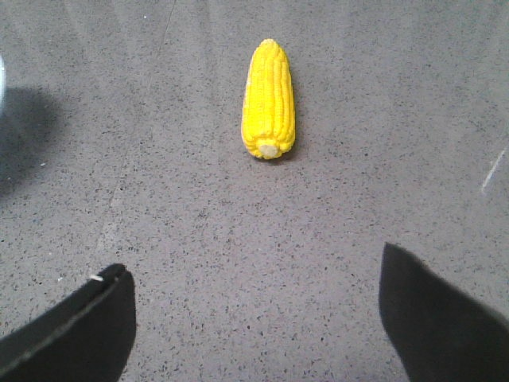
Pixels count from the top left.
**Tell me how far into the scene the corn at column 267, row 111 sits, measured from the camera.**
About 36.2cm.

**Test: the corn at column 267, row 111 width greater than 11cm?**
No.

